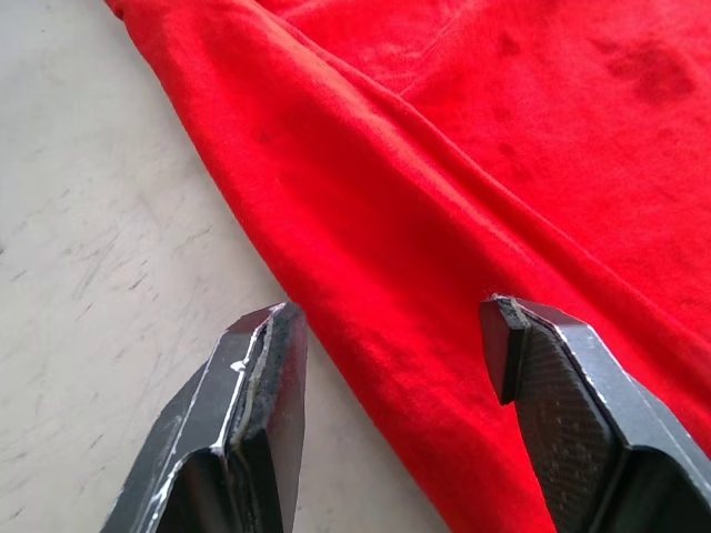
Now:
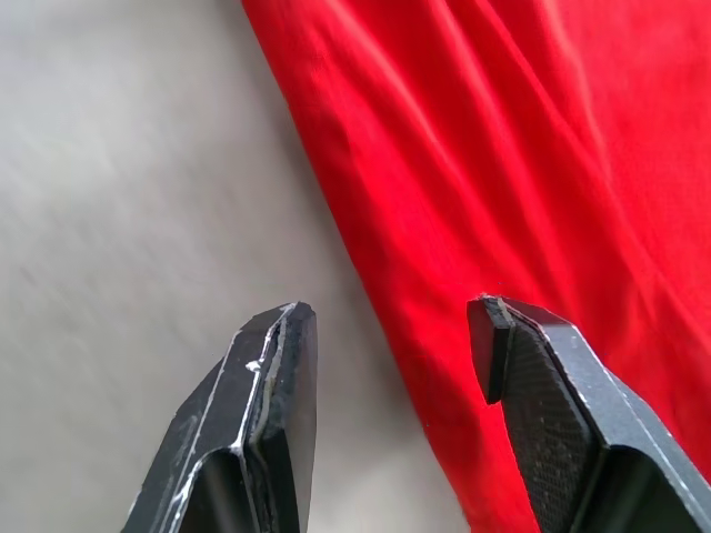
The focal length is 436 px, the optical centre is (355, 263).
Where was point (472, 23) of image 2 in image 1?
[567, 269]
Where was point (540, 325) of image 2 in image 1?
on the gripper
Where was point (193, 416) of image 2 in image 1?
on the gripper
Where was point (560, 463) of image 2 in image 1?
on the gripper
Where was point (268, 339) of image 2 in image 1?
on the gripper
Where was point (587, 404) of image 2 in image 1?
on the gripper
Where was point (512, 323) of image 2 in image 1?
on the gripper
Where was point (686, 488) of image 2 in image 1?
on the gripper
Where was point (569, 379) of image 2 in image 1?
on the gripper
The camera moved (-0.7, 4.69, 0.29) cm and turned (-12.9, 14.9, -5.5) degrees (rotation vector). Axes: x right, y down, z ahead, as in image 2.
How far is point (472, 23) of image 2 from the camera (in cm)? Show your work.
In image 1: (567, 269)
Lens distortion: small
With the camera's turn undone = (567, 269) rotated by (12.9, -14.9, 5.5) degrees = (445, 187)
Disparity in y = 187 - 23 = 164 px
Pixels from centre = 187 - 263 = -76 px
Depth = (focal length * move down - pixels from centre * move ahead) / disparity = (436 * 4.69 - (-76) * 0.29) / 164 = (2044.84 - (-22.04)) / 164 = 2066.88 / 164 = 12.6 cm
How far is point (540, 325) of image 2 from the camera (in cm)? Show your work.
In image 1: it moves with the camera, so can't triangulate
Depth by eye ≈ 7.5 cm
